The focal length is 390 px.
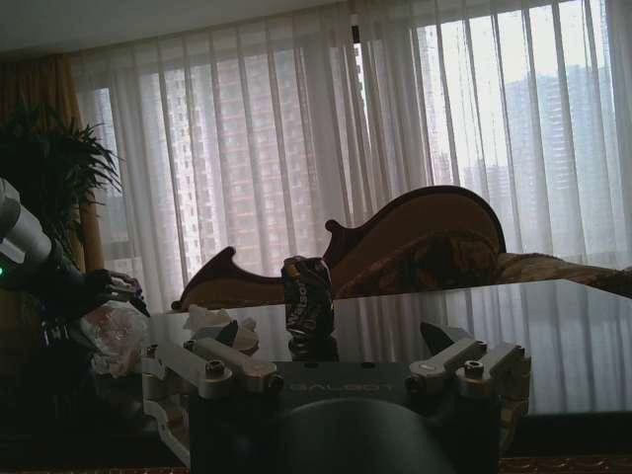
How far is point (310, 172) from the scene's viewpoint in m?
2.504

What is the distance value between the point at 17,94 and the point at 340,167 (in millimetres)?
2202

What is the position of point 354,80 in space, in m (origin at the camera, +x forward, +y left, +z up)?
(2.461, -0.269, 1.022)

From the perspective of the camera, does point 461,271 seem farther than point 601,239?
No

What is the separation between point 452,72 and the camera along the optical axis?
2397 millimetres

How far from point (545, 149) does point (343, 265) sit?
150.1 cm

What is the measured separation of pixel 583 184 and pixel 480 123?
70.9 centimetres

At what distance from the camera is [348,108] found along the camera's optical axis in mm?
2468

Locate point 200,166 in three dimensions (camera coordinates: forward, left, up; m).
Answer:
(2.584, 0.745, 0.493)

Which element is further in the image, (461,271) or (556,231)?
(556,231)

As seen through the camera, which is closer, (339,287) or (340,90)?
(339,287)

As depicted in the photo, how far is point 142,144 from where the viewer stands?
262.9 cm

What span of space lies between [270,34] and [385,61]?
77.4 cm

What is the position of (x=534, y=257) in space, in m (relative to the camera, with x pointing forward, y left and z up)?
(1.449, -0.842, -0.066)

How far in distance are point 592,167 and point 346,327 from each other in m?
2.501

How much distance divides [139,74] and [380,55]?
5.332 feet

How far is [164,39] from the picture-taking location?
2.580m

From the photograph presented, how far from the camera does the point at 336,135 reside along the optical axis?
2.477 m

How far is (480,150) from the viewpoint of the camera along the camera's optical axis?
7.834 ft

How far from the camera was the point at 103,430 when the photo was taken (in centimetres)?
29.4

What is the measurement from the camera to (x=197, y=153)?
8.477 feet
